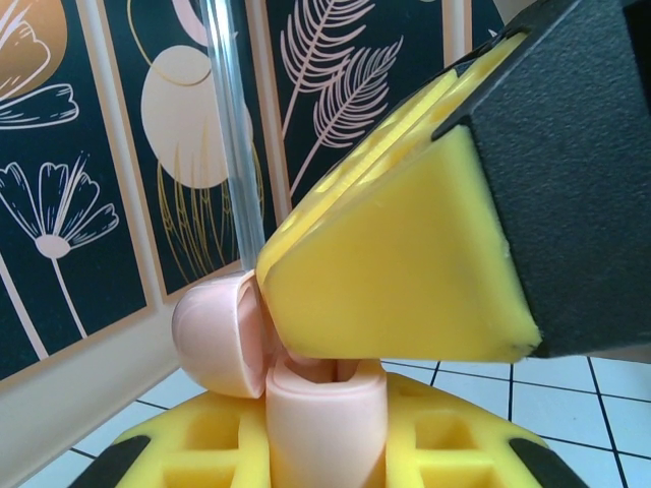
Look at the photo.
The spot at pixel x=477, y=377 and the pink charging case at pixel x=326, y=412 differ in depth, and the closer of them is the pink charging case at pixel x=326, y=412.
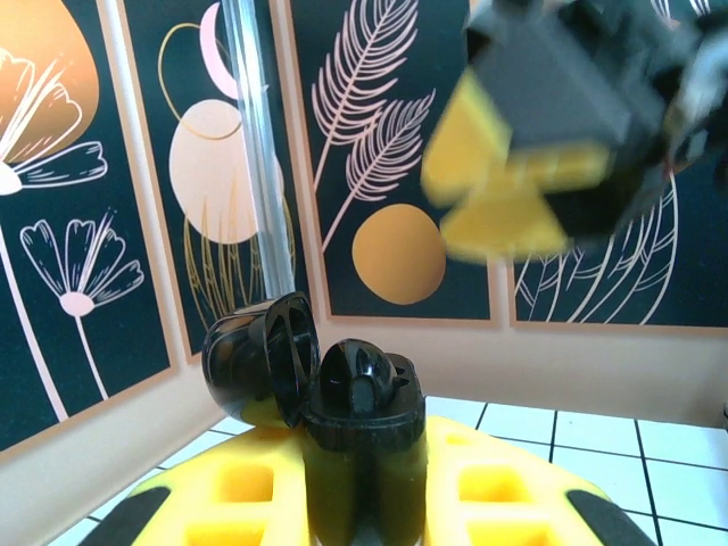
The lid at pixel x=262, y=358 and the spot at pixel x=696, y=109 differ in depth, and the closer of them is the lid at pixel x=262, y=358.
